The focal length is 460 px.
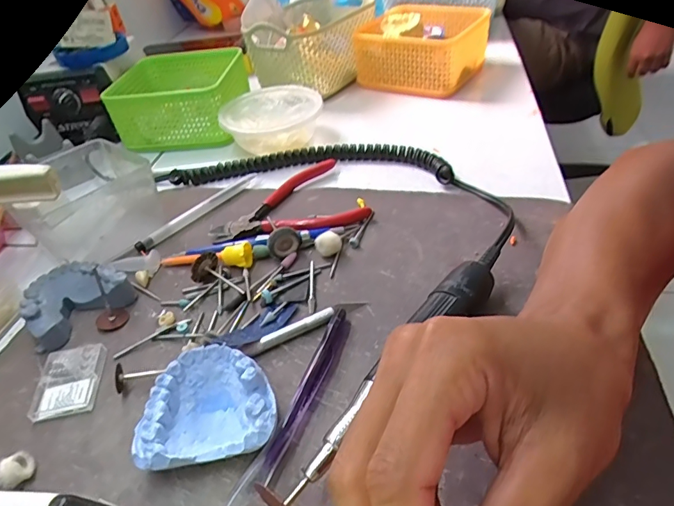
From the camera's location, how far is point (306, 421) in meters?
0.245

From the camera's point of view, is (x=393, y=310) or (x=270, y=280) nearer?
(x=393, y=310)

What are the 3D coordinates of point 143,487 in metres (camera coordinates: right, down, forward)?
(-0.095, 0.115, 0.228)

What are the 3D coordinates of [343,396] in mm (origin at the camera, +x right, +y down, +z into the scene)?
(4, 79, 254)

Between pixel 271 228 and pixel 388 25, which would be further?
pixel 388 25

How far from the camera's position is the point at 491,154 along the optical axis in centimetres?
58.6

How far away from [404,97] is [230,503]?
46.5 centimetres

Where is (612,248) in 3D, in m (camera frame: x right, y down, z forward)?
(0.142, -0.002, 0.239)

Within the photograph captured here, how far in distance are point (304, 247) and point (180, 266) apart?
0.096 m

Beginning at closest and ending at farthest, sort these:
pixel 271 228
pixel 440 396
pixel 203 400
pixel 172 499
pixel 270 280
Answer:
pixel 440 396, pixel 172 499, pixel 203 400, pixel 270 280, pixel 271 228

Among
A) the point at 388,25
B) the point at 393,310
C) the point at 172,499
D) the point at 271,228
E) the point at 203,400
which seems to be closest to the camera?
the point at 172,499

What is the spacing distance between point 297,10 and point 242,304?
0.466m

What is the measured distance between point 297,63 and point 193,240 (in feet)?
0.839

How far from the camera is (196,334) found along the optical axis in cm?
29.5

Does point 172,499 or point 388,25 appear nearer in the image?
point 172,499

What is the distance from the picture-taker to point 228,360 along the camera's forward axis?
0.825ft

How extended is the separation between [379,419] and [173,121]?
0.421 metres

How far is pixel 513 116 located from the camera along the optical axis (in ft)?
1.590

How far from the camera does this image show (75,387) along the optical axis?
272 millimetres

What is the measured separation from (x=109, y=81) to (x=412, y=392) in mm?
504

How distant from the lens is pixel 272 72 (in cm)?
54.0

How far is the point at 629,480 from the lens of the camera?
0.205m

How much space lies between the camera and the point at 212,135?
48.2 centimetres
